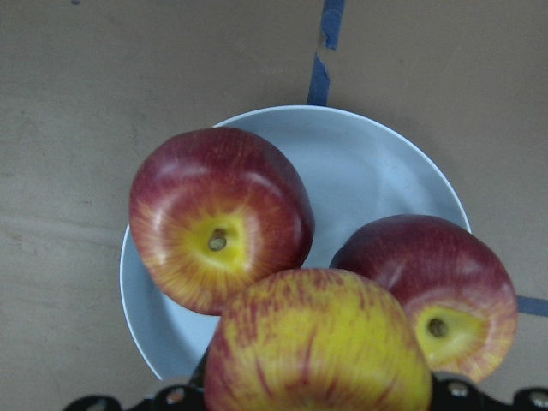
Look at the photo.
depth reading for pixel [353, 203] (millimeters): 212
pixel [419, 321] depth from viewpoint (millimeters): 150
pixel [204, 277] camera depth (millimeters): 149
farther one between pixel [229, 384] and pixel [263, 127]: pixel [263, 127]
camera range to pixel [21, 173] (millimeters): 214
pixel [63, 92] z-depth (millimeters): 205
